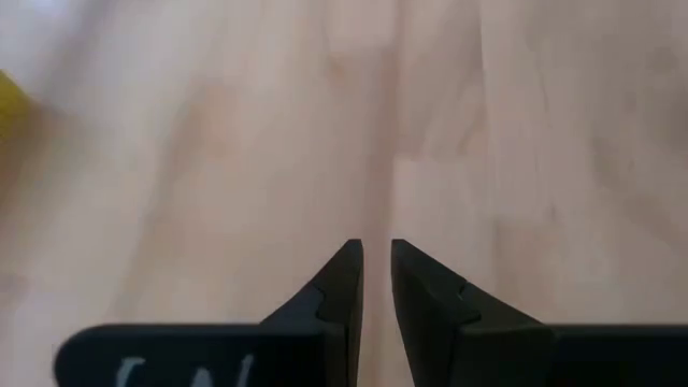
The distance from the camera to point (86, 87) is 24.5 centimeters.
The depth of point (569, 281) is 14.1 centimeters.
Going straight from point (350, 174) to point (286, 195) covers 3.5 centimeters.
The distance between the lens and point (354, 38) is 21.4 centimeters.
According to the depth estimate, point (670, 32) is 17.5 centimeters from the camera.
